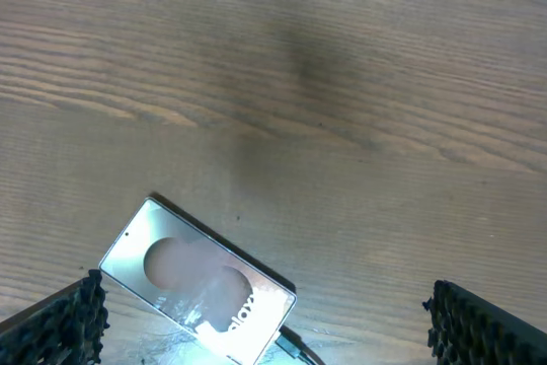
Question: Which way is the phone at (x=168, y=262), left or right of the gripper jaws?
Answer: left

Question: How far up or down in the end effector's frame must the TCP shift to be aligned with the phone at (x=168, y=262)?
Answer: down: 11.8 cm

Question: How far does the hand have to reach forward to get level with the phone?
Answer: about 15.8 cm

